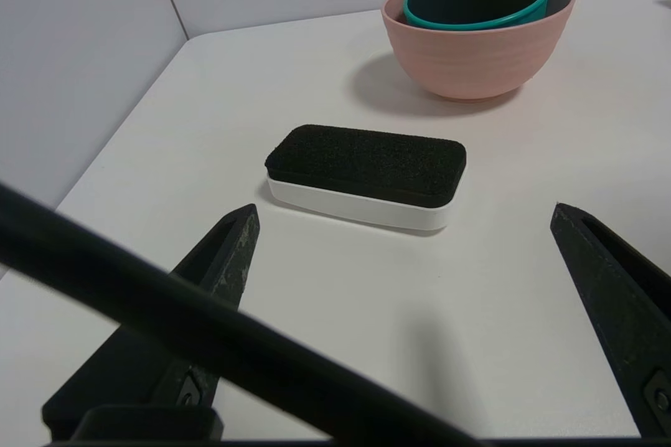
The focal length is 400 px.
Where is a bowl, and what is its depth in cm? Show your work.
Location: (469, 66)
Opposite edges: (393, 50), (553, 50)
Size in the image = 553 − 393 = 160 px
Physical size ≈ 12.2 cm
Depth = focal length × physical size / size in the image = 400 × 12.2 / 160 = 30.5 cm
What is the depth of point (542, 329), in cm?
18.8
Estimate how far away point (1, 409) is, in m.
0.192
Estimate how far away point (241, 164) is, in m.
0.319
